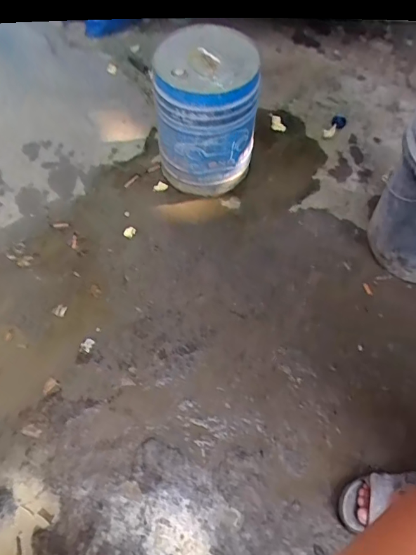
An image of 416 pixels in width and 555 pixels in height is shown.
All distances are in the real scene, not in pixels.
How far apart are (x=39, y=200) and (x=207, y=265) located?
528mm

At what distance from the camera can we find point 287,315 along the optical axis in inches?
43.44

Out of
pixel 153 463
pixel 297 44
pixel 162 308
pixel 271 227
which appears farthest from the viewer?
pixel 297 44

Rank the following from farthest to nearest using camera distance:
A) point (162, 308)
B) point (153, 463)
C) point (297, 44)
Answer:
point (297, 44) → point (162, 308) → point (153, 463)

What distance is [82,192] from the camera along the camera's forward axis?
1.284m

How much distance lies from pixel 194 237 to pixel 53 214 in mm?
409

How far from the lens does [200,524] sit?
86.2 centimetres

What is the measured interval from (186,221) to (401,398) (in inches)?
27.74

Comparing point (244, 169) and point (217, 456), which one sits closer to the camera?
point (217, 456)

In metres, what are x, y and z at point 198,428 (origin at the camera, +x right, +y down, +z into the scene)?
(-0.020, 0.325, 0.949)

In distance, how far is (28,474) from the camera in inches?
35.97

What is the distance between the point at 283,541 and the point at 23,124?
4.116 ft

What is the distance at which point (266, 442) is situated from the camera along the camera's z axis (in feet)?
3.098

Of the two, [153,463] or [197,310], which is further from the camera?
[197,310]

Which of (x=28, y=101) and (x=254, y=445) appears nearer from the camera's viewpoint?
(x=254, y=445)

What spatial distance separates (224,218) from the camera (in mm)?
1245

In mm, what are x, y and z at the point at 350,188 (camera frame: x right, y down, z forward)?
(424, -265, 1316)

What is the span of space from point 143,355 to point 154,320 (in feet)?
0.289

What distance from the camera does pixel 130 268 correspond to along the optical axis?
116.5cm

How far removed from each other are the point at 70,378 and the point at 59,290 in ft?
0.795

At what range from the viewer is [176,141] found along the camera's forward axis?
1.130 meters

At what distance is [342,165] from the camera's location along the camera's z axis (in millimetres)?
1362

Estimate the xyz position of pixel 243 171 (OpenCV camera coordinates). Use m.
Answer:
(0.098, -0.294, 1.230)
